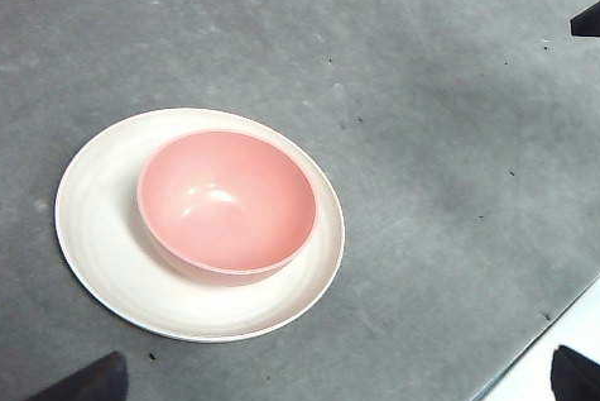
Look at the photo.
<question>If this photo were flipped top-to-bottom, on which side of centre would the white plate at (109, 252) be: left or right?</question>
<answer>Left.</answer>
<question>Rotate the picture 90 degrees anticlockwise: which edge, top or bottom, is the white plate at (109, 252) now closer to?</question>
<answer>Bottom.</answer>
